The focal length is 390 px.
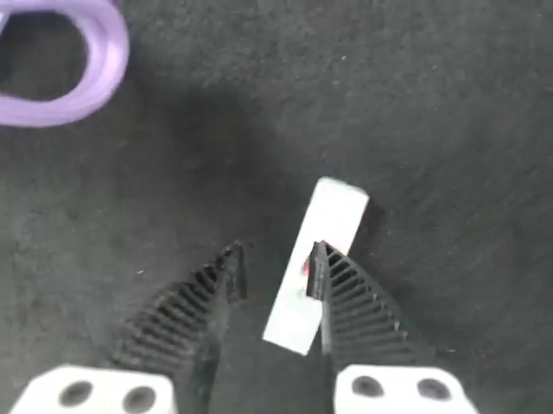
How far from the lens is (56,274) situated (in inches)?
6.39

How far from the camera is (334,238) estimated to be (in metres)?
0.14

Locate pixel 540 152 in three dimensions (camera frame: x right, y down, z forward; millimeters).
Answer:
(83, -18, 125)

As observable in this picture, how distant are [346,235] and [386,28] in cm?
7.0

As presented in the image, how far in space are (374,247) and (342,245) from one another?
12mm

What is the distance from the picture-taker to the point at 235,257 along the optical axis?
0.12 m

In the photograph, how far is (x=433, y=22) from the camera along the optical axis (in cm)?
12.5

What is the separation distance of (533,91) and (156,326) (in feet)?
0.43

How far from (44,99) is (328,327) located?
5.38 inches

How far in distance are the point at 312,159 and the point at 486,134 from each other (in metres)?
0.06

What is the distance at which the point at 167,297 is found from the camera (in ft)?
0.34

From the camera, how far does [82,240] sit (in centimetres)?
15.7

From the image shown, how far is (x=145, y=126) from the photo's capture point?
14.6 cm

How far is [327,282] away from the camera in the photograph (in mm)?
111

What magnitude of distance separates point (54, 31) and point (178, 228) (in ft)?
0.29

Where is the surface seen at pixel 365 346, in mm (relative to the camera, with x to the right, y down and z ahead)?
(19, 31, 88)

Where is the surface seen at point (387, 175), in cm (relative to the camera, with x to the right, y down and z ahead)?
(3.6, -1.1, 13.5)

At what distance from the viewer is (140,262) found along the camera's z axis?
6.09 inches
